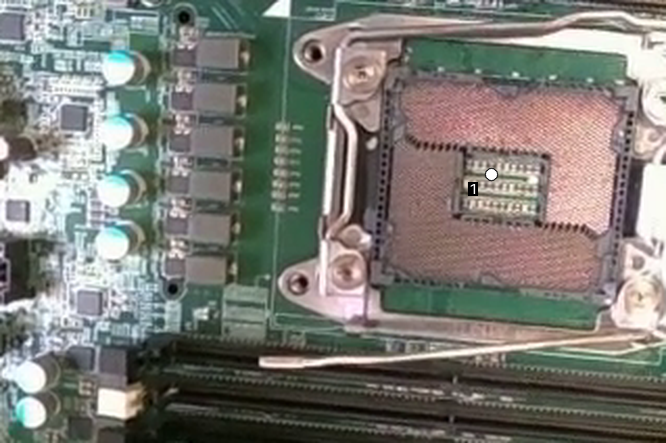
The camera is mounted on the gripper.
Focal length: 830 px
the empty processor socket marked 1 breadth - 5.7 cm
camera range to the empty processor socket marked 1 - 19.7 cm
